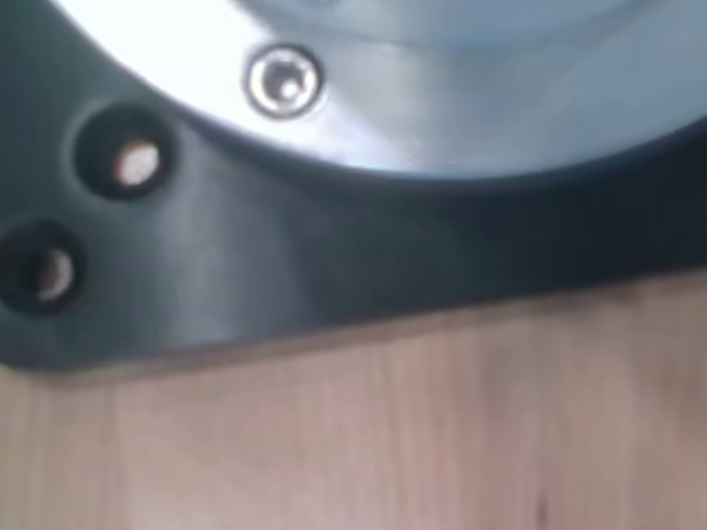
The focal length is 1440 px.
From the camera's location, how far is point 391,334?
174 millimetres

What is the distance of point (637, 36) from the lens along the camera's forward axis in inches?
5.41

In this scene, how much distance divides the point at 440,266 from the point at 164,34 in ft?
0.132

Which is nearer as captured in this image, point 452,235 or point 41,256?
point 452,235

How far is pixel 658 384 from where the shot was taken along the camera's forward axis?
6.60 inches

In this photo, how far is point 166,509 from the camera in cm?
17.5

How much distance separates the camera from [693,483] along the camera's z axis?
165mm

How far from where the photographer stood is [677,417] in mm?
167

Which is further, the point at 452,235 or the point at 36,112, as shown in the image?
the point at 36,112

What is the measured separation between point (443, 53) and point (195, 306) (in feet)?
0.167

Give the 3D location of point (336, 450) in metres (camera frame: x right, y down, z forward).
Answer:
(-0.002, 0.022, 0.173)

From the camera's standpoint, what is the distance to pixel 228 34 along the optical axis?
16.1 cm

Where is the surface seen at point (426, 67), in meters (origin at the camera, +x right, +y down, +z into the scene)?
(0.007, -0.020, 0.144)

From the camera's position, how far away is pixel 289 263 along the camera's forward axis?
0.172 m

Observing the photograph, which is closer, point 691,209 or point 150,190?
point 691,209

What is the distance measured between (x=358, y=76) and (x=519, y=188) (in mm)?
21

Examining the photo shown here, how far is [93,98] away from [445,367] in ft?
0.176

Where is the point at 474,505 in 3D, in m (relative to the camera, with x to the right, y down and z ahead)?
(0.014, 0.028, 0.169)

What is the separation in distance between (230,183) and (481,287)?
0.033m

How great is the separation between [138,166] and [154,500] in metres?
0.041

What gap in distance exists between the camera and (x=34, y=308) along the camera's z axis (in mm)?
178
